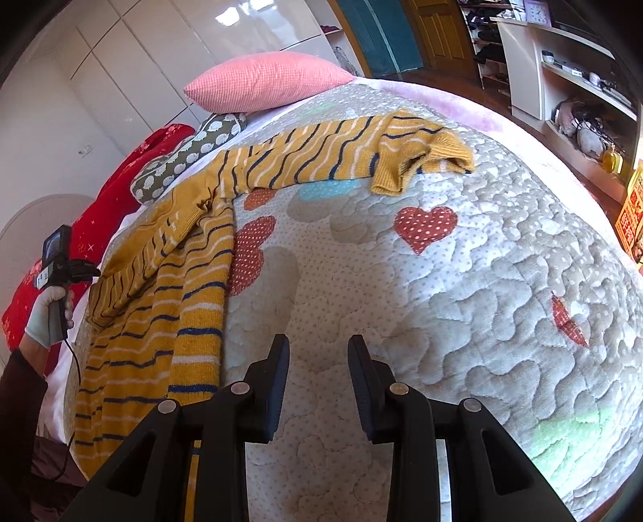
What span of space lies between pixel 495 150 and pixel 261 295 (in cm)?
24.6

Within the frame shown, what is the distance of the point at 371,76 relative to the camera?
201.0cm

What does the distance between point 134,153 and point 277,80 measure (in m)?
1.112

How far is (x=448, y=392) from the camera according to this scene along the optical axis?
9.5 cm

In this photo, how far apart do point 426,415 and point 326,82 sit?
0.681 m

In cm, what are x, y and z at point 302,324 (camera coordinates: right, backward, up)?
(-0.9, -15.1, -3.0)

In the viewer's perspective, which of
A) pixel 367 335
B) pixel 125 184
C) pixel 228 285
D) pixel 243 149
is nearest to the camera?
pixel 367 335

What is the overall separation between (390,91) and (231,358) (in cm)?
45.7

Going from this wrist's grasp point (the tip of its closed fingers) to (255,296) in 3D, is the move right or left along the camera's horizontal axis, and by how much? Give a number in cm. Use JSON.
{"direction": "left", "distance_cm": 4.8}

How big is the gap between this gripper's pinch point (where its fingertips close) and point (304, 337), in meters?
0.019

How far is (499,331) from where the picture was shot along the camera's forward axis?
0.320 feet

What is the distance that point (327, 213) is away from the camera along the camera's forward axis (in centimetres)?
20.3

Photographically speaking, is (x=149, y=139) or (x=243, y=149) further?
(x=149, y=139)

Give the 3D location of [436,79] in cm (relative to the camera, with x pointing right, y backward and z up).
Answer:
(117.3, -162.7, 193.6)

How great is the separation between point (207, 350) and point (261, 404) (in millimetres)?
100

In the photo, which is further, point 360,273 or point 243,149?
point 243,149

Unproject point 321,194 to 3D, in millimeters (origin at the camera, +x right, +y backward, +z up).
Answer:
(4, -221, 77)

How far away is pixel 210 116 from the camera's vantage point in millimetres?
554

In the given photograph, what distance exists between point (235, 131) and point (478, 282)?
0.714m

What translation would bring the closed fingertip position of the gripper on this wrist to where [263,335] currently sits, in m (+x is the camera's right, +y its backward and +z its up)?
(-0.037, -0.031, -0.003)

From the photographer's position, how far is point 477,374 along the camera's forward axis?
0.304ft

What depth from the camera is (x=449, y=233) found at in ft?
0.461

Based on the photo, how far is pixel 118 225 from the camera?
0.659 m

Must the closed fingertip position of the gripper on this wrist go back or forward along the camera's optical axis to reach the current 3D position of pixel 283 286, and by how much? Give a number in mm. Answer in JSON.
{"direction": "forward", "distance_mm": 48}

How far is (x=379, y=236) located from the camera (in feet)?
0.538

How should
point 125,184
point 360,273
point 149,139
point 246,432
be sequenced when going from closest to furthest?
point 246,432
point 360,273
point 125,184
point 149,139

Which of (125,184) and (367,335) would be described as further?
(125,184)
